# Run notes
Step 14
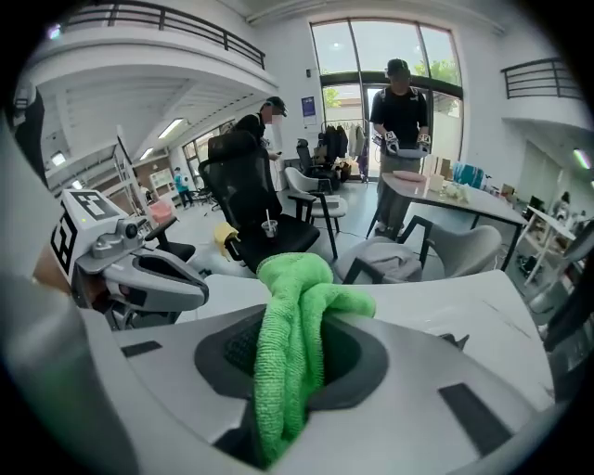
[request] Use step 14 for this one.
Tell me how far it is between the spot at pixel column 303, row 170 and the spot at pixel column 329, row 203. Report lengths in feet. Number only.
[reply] 5.8
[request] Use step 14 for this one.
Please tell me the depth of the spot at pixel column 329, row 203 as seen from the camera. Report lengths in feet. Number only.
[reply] 3.9
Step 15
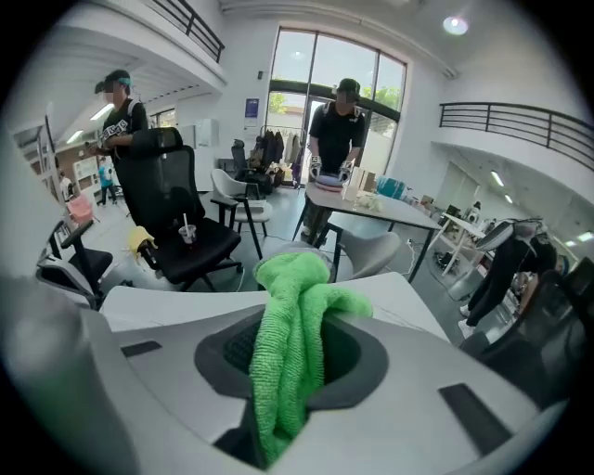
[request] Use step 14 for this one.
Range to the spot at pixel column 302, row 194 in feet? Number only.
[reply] 3.2
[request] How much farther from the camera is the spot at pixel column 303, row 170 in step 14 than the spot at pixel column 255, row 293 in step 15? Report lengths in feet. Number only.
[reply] 7.9
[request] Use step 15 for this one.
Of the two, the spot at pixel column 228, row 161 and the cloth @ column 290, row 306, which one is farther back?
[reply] spot at pixel column 228, row 161
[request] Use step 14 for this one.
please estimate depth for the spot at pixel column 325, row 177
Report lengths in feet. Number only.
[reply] 8.8
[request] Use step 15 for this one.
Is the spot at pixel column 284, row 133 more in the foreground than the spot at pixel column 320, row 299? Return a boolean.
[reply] false
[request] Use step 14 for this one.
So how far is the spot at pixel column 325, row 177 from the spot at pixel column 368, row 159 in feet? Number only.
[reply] 4.5
